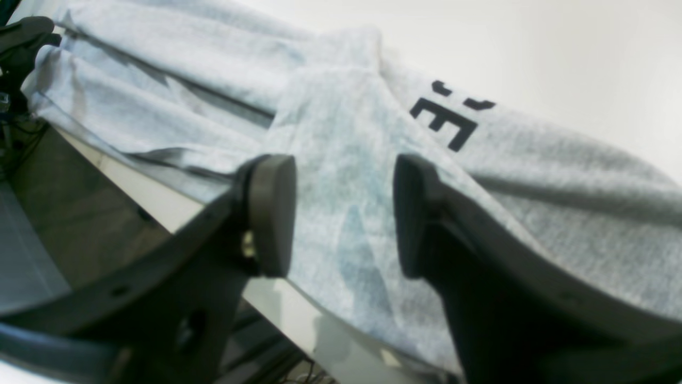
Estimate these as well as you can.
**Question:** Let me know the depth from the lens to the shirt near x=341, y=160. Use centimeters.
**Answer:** 15.9 centimeters

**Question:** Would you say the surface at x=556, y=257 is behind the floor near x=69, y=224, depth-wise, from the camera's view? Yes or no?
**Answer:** no

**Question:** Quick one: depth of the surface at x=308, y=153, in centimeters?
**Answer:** 17.0 centimeters

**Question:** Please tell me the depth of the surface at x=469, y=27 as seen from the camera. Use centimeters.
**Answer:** 17.8 centimeters

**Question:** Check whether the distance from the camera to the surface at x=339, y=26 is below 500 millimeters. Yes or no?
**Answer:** yes

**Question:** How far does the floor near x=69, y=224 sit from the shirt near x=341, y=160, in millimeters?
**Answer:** 1863 millimeters

